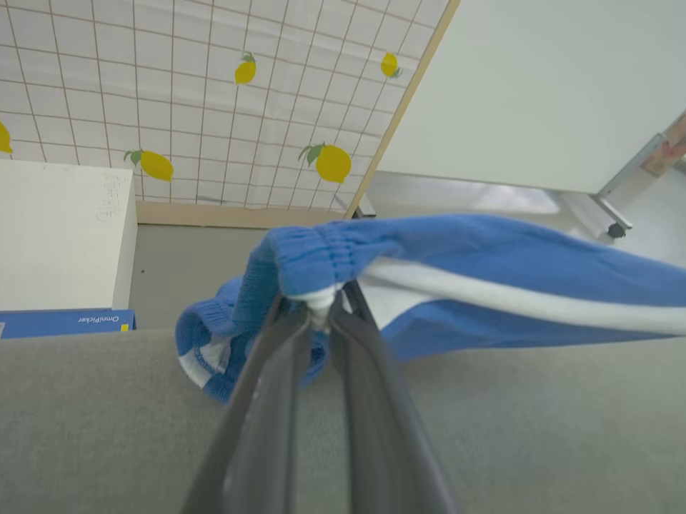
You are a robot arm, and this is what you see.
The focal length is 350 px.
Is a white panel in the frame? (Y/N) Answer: Y
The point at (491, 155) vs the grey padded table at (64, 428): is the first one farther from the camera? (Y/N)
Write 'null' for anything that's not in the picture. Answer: Y
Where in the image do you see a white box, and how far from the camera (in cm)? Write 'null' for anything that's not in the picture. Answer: (28, 235), 43.3 cm
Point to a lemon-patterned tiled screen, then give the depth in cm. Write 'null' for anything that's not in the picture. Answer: (171, 93), 49.6 cm
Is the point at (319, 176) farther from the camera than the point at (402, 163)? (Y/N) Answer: N
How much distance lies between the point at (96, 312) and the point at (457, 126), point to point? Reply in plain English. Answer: Measured point to point, the point at (96, 312) and the point at (457, 126) are 91.9 cm apart.
